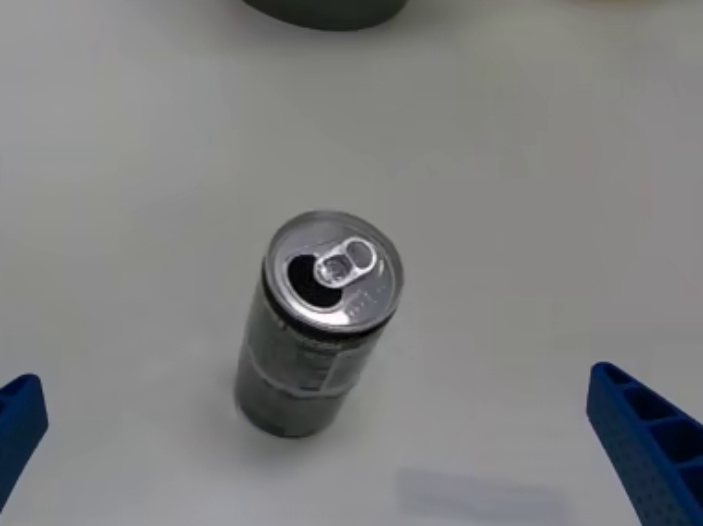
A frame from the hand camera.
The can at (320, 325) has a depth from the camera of 25.5 centimetres.
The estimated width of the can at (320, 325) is 4.9 centimetres.
